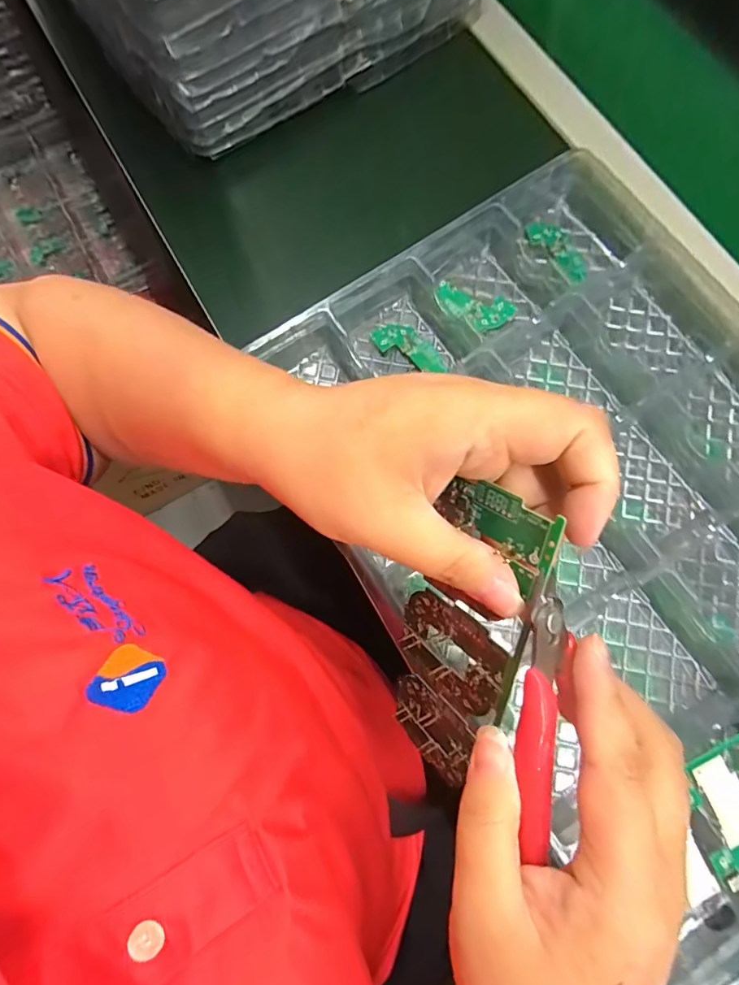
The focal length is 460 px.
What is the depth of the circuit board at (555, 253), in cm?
35.9
